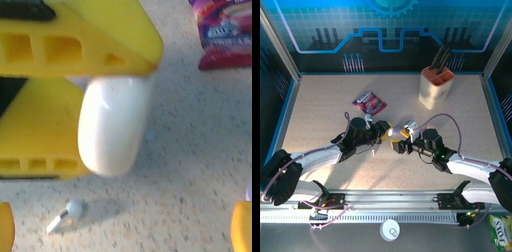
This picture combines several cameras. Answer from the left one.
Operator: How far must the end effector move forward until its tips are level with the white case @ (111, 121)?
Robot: 1.1 cm
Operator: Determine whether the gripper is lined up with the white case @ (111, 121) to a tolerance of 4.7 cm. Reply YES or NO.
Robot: YES
